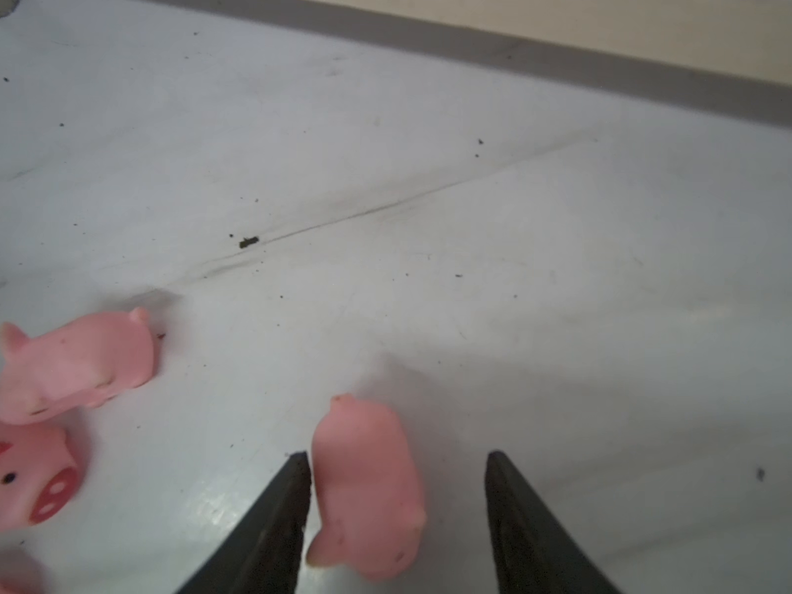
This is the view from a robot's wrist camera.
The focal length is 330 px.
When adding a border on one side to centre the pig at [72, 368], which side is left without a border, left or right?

Right

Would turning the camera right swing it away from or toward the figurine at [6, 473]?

Away from

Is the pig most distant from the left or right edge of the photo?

Right

